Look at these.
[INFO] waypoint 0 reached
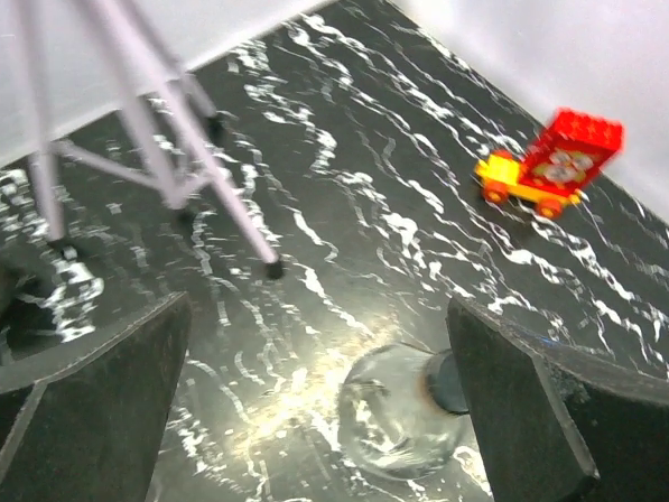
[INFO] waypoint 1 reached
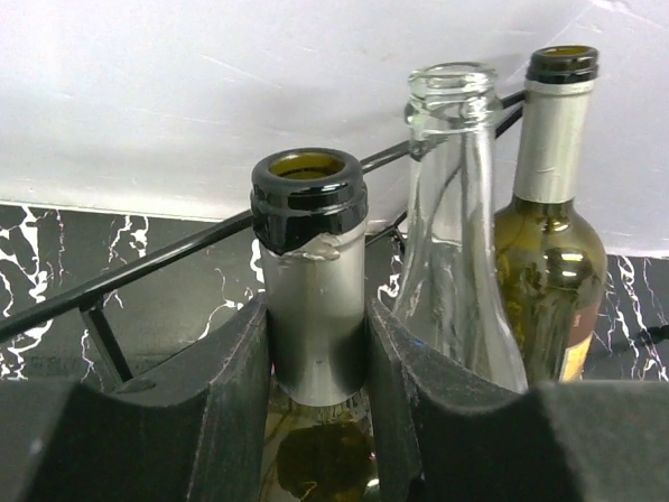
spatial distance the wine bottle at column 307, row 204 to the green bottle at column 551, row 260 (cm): 17.0
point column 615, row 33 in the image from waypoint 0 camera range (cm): 48.5
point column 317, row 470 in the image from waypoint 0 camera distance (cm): 39.7
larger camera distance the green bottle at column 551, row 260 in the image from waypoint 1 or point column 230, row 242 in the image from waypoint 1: point column 230, row 242 in the image from waypoint 1
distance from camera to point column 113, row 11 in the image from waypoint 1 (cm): 17.4
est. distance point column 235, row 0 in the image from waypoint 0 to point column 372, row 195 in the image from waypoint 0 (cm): 32.3
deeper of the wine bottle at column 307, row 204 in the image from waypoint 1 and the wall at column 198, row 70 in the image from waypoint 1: wall
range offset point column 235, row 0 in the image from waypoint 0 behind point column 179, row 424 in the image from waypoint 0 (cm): 17.1
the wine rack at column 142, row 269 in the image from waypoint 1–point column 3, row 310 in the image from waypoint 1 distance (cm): 21.0
